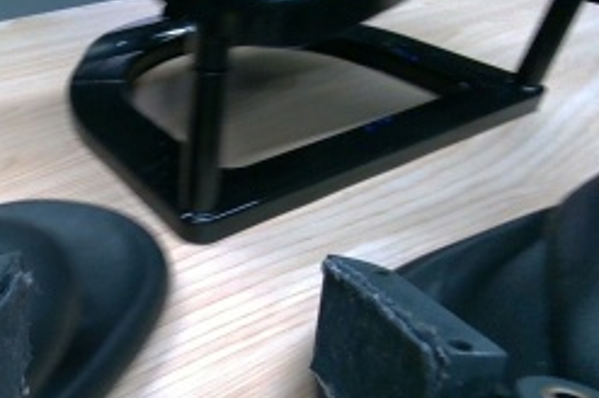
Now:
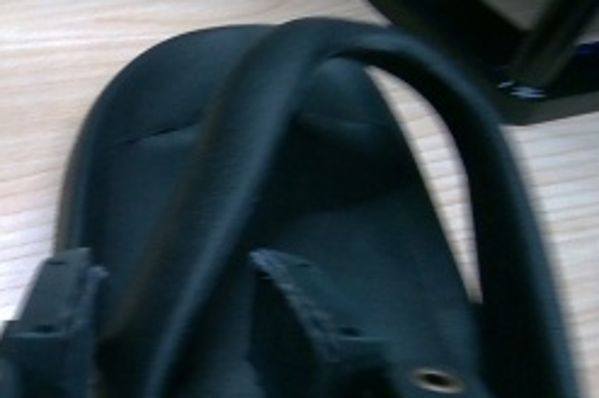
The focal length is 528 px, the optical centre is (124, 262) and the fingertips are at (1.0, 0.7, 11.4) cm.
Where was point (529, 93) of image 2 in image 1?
[205, 218]
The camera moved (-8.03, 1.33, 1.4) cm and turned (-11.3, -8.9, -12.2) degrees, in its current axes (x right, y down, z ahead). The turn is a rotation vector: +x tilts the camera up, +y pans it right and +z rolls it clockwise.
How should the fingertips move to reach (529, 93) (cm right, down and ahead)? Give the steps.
Same point in image 1: (205, 218)
Lens distortion: small
With the camera's turn undone = (205, 218) rotated by (11.3, 8.9, 12.2) degrees = (315, 136)
Parallax in x = 315 - 529 = -214 px
Pixels from centre = 315 - 124 = 191 px
Depth = (focal length · move right - pixels from centre · move ahead) / parallax = (528 · (-8.03) - 191 · 1.4) / (-214) = (-4239.84 - 267.4) / (-214) = -4507.24 / (-214) = 21.1 cm
Right of the camera ≈ 16.4 cm
Down from the camera ≈ -6.8 cm
From the fingertips = (right, down, depth) - fingertips = (16.4, -6.8, 21.1) - (1.0, 0.7, 11.4) = (15.4, -7.5, 9.7) cm
Is that point where the fingertips would close? no
